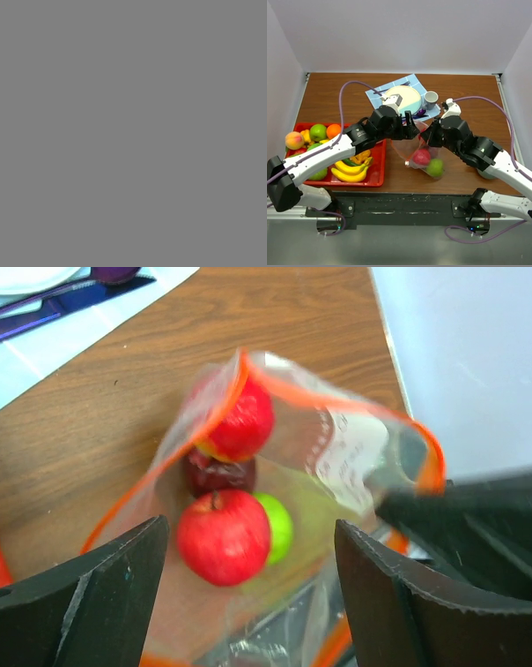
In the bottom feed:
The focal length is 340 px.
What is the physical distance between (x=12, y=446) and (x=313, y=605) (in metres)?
0.39

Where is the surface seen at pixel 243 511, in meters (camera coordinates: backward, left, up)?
(-0.268, 0.018, -0.034)

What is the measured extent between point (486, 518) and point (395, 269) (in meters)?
0.63

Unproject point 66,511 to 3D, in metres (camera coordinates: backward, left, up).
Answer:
(-0.309, 0.180, -0.040)

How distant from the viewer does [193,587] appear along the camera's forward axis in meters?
0.37

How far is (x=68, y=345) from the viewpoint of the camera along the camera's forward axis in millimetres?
320

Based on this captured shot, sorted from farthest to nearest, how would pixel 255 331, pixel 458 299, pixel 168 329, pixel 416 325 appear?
pixel 416 325 → pixel 458 299 → pixel 255 331 → pixel 168 329

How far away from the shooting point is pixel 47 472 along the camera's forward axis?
303 millimetres

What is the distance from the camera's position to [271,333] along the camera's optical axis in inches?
18.19

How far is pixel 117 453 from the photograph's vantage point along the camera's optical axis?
339 mm

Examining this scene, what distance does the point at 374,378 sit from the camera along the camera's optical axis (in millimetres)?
582

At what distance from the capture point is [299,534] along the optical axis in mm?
455

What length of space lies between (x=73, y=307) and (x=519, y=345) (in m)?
0.61

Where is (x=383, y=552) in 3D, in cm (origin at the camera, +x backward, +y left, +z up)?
(-10.3, -3.6, -2.6)

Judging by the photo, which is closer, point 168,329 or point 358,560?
point 358,560

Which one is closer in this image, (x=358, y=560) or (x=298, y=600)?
(x=358, y=560)

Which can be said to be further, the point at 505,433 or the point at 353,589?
the point at 505,433

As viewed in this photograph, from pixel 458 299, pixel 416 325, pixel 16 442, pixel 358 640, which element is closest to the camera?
pixel 358 640

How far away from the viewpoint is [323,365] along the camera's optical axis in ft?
1.69

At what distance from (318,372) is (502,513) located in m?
0.40

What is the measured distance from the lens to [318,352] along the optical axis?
1.676 ft

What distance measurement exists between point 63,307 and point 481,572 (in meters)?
0.38

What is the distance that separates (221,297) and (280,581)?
36.2 cm
